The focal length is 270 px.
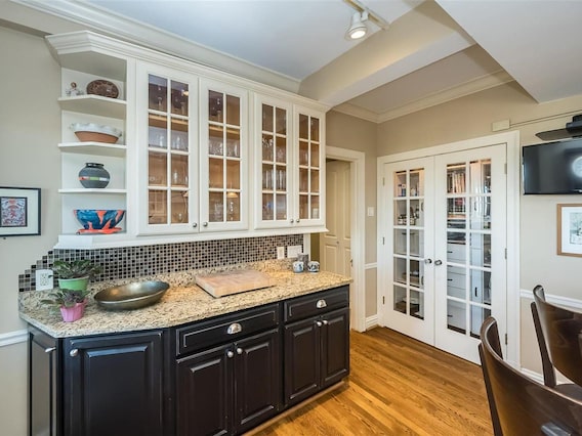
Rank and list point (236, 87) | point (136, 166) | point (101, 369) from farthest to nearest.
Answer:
1. point (236, 87)
2. point (136, 166)
3. point (101, 369)

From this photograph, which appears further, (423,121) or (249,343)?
(423,121)

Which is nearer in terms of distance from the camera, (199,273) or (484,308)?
(199,273)

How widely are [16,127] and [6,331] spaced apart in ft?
3.85

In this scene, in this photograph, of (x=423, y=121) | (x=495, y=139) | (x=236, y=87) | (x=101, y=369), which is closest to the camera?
(x=101, y=369)

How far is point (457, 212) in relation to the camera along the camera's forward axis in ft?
9.37

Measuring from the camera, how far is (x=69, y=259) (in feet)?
5.64

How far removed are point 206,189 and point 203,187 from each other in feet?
0.08

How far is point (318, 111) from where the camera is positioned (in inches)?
101

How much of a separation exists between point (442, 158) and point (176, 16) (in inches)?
107

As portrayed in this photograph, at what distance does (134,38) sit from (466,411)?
3587 mm

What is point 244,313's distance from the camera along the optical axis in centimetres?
175

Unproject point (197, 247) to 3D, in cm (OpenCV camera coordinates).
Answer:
(-74, 23, 216)

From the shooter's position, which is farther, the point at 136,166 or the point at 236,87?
the point at 236,87

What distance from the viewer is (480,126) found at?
2.67 meters

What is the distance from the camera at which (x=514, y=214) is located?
8.08 ft

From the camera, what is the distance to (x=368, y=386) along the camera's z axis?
235 cm

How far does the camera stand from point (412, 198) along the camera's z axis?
321 centimetres

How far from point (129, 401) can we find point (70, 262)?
0.86m

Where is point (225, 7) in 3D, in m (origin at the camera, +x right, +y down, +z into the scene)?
(-0.41, -1.31, 1.70)

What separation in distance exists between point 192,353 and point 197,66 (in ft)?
6.05

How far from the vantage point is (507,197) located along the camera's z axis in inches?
98.5

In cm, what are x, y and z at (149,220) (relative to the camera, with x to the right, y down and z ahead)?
(-90, 2, 173)
